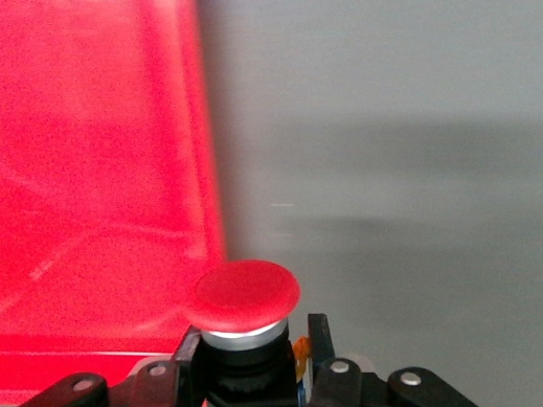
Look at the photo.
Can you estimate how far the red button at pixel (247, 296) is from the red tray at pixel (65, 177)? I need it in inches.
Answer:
7.5 in
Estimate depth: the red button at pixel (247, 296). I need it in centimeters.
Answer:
12.2 cm
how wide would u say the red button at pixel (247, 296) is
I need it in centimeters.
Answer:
3.4 cm
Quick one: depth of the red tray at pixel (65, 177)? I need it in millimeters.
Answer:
257 mm
